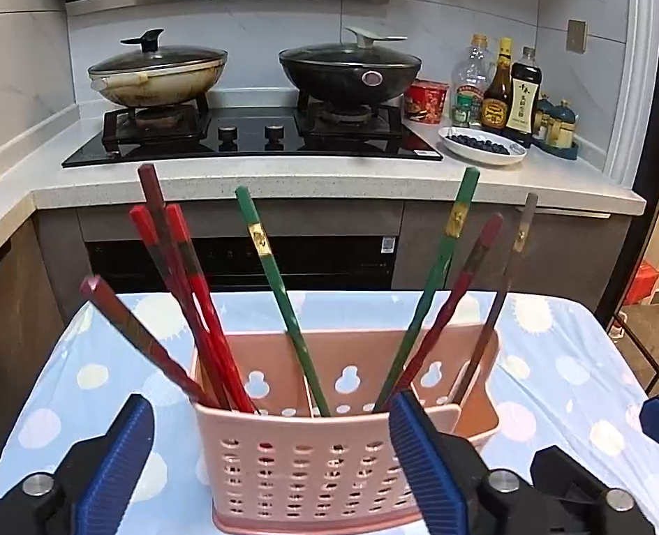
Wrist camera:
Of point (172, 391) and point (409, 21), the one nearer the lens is point (172, 391).
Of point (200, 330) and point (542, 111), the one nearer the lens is point (200, 330).
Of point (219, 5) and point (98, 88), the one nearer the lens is point (98, 88).
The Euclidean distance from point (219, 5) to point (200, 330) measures 111 cm.
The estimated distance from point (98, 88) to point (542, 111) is 113 cm.
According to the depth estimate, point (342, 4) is 105 cm from the camera.
